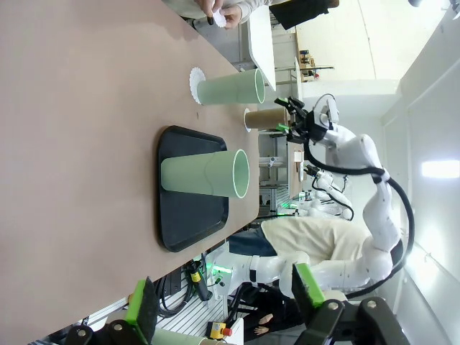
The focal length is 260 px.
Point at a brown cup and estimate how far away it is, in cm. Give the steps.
Position in the image: (262, 118)
Edges: (265, 110), (267, 129)
Apparent size = √((267 − 265)² + (129 − 110)²) = 19 px
True size ≈ 7.6 cm
Distance = focal length × true size ÷ apparent size = 260 × 7.6 ÷ 19 = 104.0 cm
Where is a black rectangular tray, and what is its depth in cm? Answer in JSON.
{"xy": [189, 217], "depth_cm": 61.3}
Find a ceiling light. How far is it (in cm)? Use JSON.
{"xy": [436, 169], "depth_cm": 221.0}
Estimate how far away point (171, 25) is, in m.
0.498
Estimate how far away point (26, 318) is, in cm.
21.7
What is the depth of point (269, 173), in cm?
296.4
